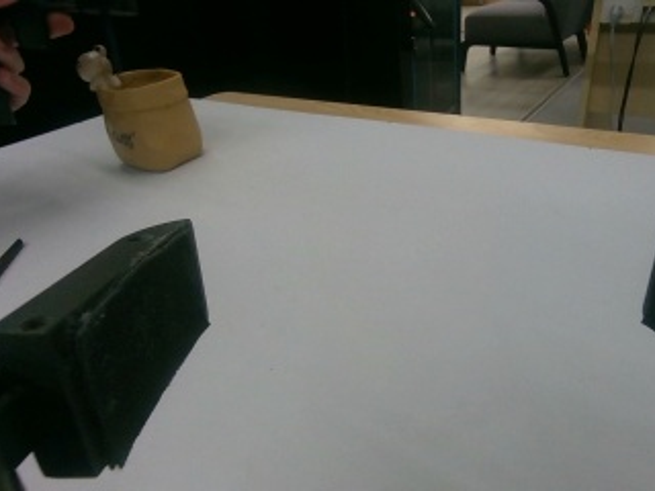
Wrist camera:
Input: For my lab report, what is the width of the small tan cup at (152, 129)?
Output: Around 75 millimetres, I'd say.
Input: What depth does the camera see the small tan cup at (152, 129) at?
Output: I'd estimate 392 millimetres.
